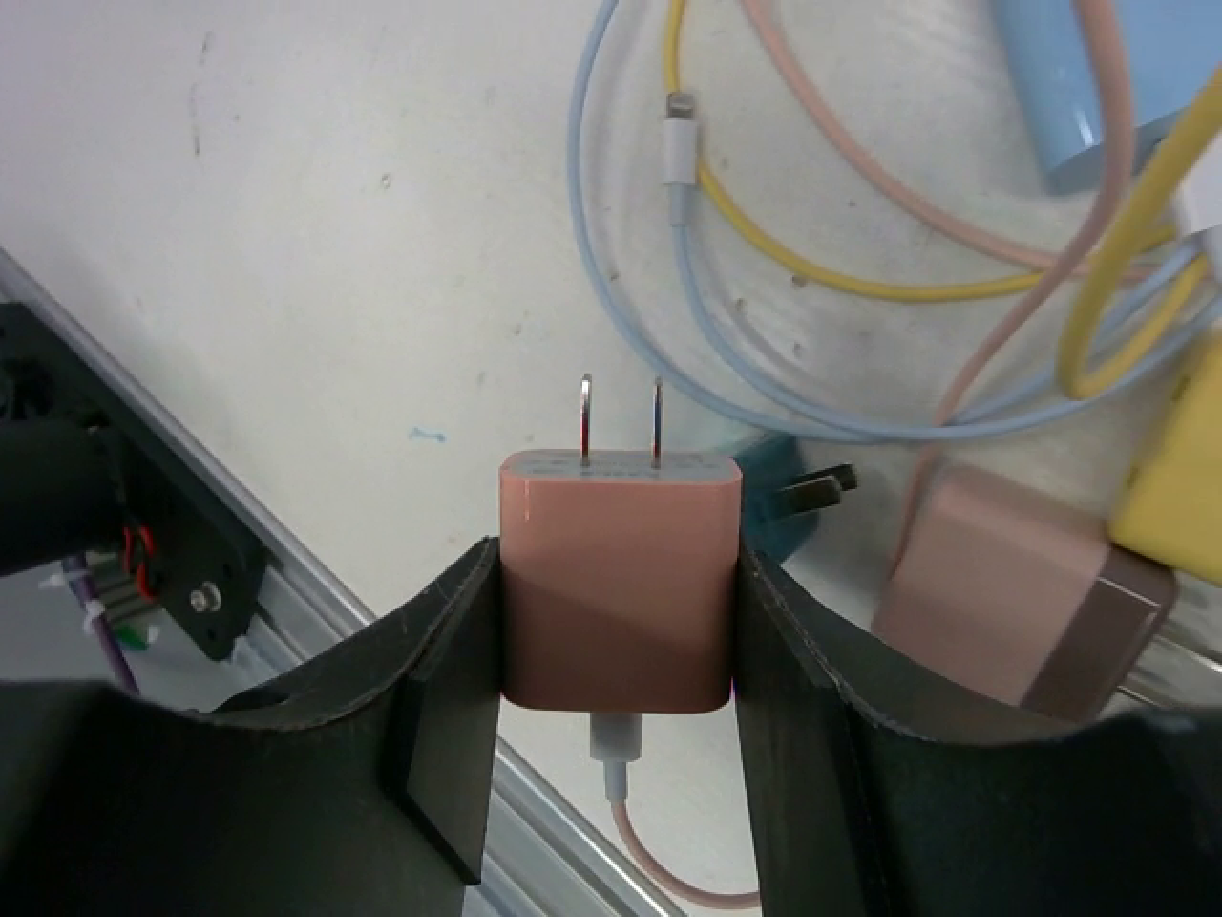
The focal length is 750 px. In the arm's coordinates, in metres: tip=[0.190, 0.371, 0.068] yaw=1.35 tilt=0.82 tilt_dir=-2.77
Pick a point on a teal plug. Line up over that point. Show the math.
Teal plug: pixel (793, 488)
Going straight down, the gripper lands at: (619, 560)
Gap right in the image ≈ 0.019 m
Gap up in the image ≈ 0.007 m
Image right, in the arm's axes = (cos(yaw), sin(yaw)) = (cos(1.35), sin(1.35)) = (0.219, 0.976)
Image up, in the arm's axes = (-sin(yaw), cos(yaw)) = (-0.976, 0.219)
Move = gap right · image right + gap up · image up = 0.019 · (0.219, 0.976) + 0.007 · (-0.976, 0.219) = (-0.003, 0.020) m
Target = tip + move = (0.190, 0.371) + (-0.003, 0.020) = (0.187, 0.391) m
Distance to move = √((-0.003)² + 0.020²) = 0.02022 m
Already lined up (within 0.02 m)? 0.02022 ≥ 0.02, so no
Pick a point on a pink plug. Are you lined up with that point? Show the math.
Pink plug: pixel (617, 574)
Going straight down, the gripper lands at: (619, 560)
Gap right in the image ≈ 0.012 m
Gap up in the image ≈ 0.006 m
Image right, in the arm's axes = (cos(yaw), sin(yaw)) = (cos(1.35), sin(1.35)) = (0.219, 0.976)
Image up, in the arm's axes = (-sin(yaw), cos(yaw)) = (-0.976, 0.219)
Move = gap right · image right + gap up · image up = 0.012 · (0.219, 0.976) + 0.006 · (-0.976, 0.219) = (-0.003, 0.013) m
Target = tip + move = (0.190, 0.371) + (-0.003, 0.013) = (0.187, 0.384) m
Distance to move = √((-0.003)² + 0.013²) = 0.013 m
Lined up (within 0.02 m)? 0.013 < 0.02, so yes
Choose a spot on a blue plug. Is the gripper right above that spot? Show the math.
Blue plug: pixel (1054, 81)
Going straight down, the gripper lands at: (619, 560)
Gap right in the image ≈ 0.066 m
Gap up in the image ≈ 0.084 m
Image right, in the arm's axes = (cos(yaw), sin(yaw)) = (cos(1.35), sin(1.35)) = (0.219, 0.976)
Image up, in the arm's axes = (-sin(yaw), cos(yaw)) = (-0.976, 0.219)
Move = gap right · image right + gap up · image up = 0.066 · (0.219, 0.976) + 0.084 · (-0.976, 0.219) = (-0.068, 0.083) m
Target = tip + move = (0.190, 0.371) + (-0.068, 0.083) = (0.122, 0.454) m
Distance to move = √((-0.068)² + 0.083²) = 0.107 m
Lined up (within 0.02 m)? 0.107 ≥ 0.02, so no
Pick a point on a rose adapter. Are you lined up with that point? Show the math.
Rose adapter: pixel (1012, 583)
Going straight down, the gripper lands at: (619, 560)
Gap right in the image ≈ 0.068 m
Gap up in the image ≈ -0.002 m
Image right, in the arm's axes = (cos(yaw), sin(yaw)) = (cos(1.35), sin(1.35)) = (0.219, 0.976)
Image up, in the arm's axes = (-sin(yaw), cos(yaw)) = (-0.976, 0.219)
Move = gap right · image right + gap up · image up = 0.068 · (0.219, 0.976) + (-0.002) · (-0.976, 0.219) = (0.017, 0.066) m
Target = tip + move = (0.190, 0.371) + (0.017, 0.066) = (0.207, 0.437) m
Distance to move = √(0.017² + 0.066²) = 0.068 m
Lined up (within 0.02 m)? 0.068 ≥ 0.02, so no
